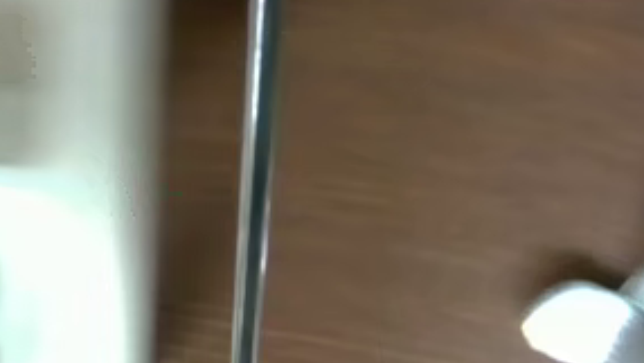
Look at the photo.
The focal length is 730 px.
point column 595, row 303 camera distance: 16.3 centimeters
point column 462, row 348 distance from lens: 17.1 centimeters
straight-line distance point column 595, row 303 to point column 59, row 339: 13.5 centimeters
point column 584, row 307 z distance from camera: 16.4 centimeters
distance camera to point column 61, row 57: 18.0 centimeters
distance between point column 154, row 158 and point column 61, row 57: 3.4 centimeters
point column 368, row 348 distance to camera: 17.5 centimeters
